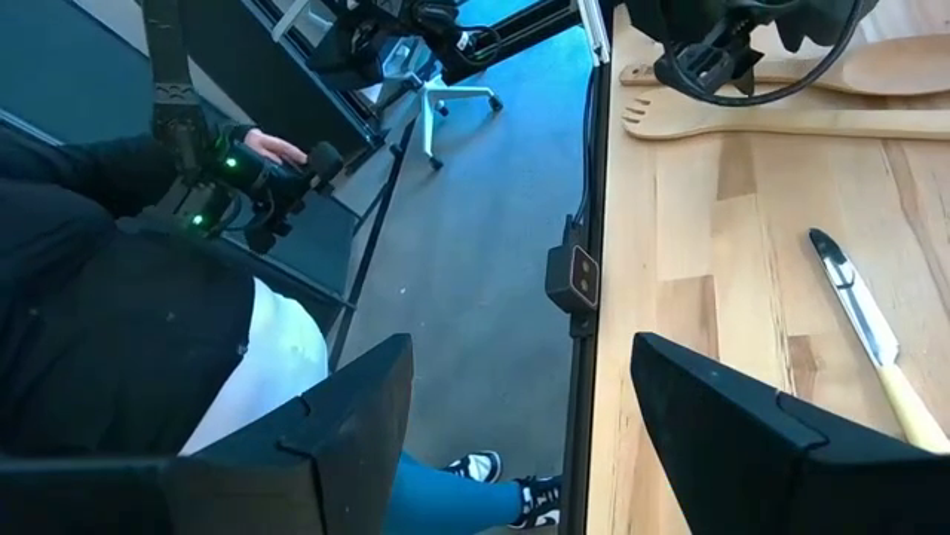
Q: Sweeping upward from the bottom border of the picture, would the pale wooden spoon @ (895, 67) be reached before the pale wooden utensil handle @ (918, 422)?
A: no
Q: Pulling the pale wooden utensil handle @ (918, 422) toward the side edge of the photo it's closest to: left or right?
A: right
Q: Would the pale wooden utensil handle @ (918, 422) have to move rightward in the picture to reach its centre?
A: no
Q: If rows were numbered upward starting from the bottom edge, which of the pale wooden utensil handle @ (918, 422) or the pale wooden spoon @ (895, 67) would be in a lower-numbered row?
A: the pale wooden utensil handle
